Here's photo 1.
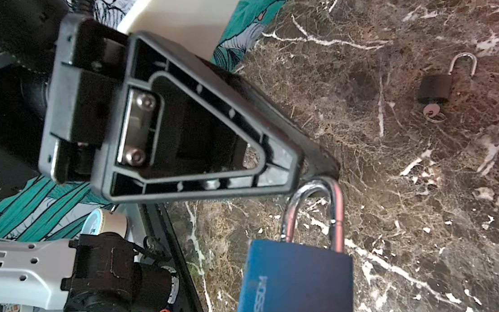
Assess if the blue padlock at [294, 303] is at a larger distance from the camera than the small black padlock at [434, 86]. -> no
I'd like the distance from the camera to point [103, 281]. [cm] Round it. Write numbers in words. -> thirty-seven centimetres
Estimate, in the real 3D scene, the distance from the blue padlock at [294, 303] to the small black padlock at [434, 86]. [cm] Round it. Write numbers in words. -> thirty-two centimetres
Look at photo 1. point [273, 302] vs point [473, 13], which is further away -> point [473, 13]
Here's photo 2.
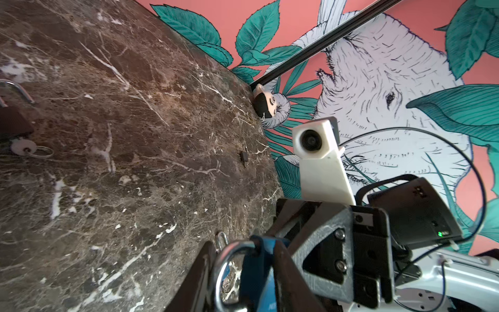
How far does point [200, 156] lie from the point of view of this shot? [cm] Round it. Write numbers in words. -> forty centimetres
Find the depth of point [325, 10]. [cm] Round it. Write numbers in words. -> sixty-two centimetres
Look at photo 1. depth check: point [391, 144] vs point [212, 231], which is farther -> point [212, 231]
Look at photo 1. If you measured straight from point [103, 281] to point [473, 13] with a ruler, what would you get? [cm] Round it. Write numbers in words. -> fifty-two centimetres
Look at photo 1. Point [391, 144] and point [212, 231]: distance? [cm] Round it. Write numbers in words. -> twenty-nine centimetres
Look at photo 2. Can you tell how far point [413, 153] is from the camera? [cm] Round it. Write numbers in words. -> sixty centimetres
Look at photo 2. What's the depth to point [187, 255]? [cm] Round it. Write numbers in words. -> thirty centimetres
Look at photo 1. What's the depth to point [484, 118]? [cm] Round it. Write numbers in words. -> twenty-eight centimetres
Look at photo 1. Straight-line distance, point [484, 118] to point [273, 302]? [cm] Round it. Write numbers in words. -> thirty-one centimetres
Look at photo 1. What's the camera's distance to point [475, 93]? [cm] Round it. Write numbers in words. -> twenty-nine centimetres
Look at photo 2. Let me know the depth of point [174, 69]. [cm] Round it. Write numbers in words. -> forty-three centimetres
